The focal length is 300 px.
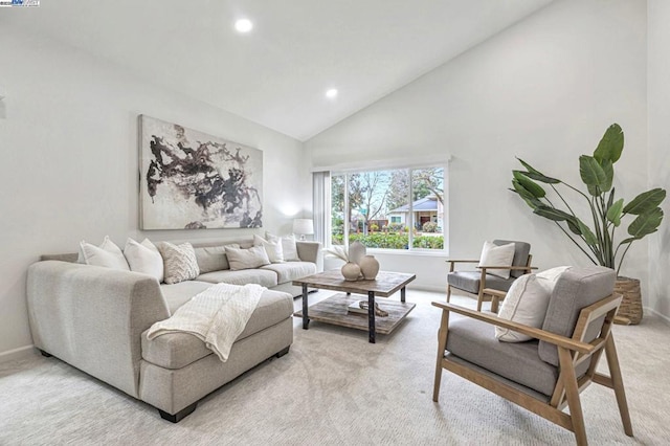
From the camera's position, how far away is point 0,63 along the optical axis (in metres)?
2.31

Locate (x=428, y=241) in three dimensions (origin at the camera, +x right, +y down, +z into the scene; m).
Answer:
(1.53, 0.30, 4.86)

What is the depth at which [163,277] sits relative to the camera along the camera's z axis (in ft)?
9.75

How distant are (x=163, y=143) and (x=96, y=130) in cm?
64

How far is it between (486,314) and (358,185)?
163 inches

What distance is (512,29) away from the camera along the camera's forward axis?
4.15m

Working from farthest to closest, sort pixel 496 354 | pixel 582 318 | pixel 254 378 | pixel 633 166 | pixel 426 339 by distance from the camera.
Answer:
pixel 633 166 > pixel 426 339 > pixel 254 378 > pixel 496 354 > pixel 582 318

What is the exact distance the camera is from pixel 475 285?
3316 millimetres

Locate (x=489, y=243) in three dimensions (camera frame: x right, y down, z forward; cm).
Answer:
(195, 26, 376)

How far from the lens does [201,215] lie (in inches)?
153

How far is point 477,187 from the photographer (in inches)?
171

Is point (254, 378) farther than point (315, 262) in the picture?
No

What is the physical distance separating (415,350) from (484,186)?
2815 mm

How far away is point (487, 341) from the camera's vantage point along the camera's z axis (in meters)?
1.58

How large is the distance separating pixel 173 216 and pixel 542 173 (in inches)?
186

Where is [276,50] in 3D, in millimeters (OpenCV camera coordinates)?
(-667, -1976, 3428)

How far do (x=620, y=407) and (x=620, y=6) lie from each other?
4.50 m

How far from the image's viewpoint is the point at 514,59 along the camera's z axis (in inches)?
163

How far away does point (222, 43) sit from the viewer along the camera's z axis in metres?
3.11

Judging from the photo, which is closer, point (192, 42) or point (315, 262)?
point (192, 42)

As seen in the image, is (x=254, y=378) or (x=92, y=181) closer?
(x=254, y=378)

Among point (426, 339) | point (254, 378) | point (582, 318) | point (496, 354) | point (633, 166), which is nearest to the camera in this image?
point (582, 318)

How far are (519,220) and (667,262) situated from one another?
1.43 meters
